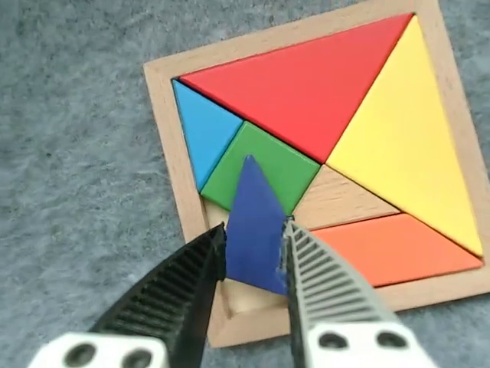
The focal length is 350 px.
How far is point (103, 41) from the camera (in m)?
0.154
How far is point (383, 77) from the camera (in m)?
0.136
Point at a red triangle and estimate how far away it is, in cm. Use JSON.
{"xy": [306, 85], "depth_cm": 13.7}
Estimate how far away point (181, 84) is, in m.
0.142
